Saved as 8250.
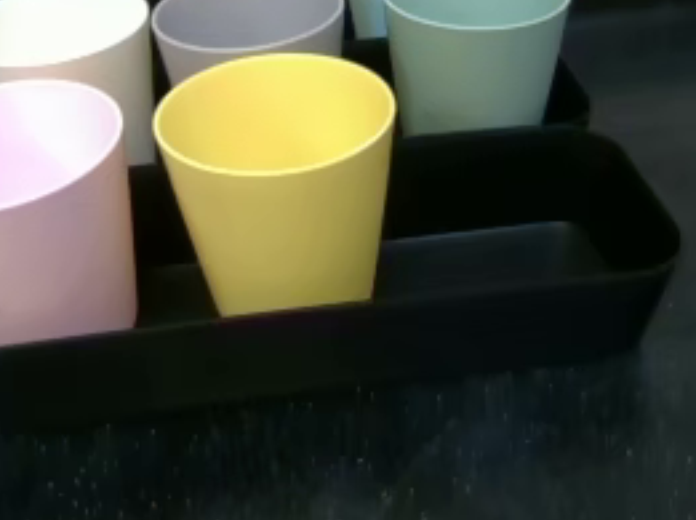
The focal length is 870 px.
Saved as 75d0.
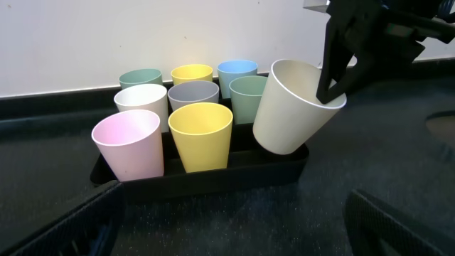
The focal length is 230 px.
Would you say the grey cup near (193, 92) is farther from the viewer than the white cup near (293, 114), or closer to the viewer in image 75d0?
farther

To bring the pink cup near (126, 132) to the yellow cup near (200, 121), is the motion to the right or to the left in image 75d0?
right

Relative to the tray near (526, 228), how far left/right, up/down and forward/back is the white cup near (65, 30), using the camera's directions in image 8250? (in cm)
left: 18.8 centimeters / up: 8.0 centimeters / back: 0.1 centimeters

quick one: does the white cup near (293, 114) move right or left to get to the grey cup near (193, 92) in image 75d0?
left

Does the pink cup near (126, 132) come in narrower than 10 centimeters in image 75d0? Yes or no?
yes

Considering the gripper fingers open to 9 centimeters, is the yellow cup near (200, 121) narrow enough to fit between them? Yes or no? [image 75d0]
yes

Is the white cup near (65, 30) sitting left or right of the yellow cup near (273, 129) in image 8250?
left

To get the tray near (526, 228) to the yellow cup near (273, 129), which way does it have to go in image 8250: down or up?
up

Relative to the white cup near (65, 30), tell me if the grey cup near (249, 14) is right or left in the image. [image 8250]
right

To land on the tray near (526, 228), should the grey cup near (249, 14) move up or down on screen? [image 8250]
down

